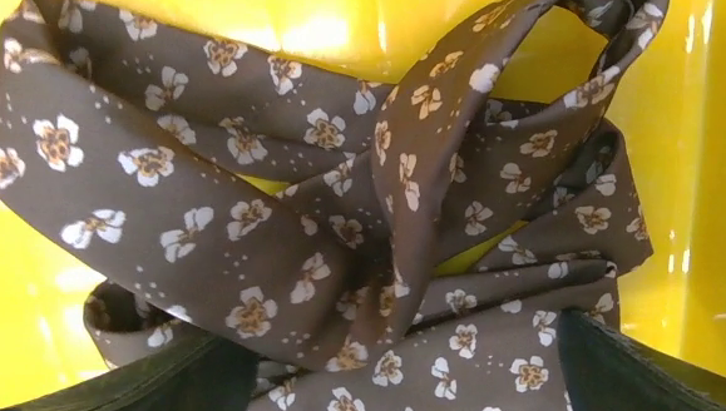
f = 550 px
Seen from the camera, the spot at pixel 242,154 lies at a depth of thirteen centimetres.
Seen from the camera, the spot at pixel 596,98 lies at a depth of eleven centimetres.
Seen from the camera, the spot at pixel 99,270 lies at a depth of eleven centimetres.
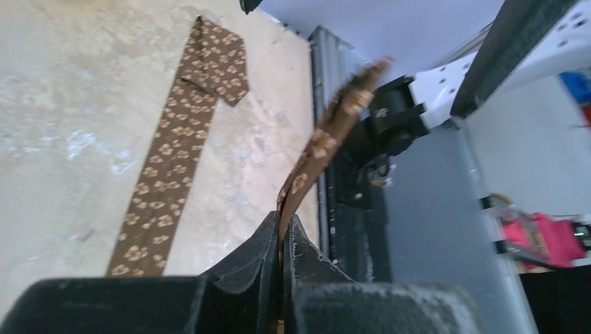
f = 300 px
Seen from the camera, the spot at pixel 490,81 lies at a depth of ten centimetres.
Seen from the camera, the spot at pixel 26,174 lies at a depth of twenty-four centimetres.
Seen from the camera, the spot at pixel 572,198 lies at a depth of one hundred eighty centimetres.
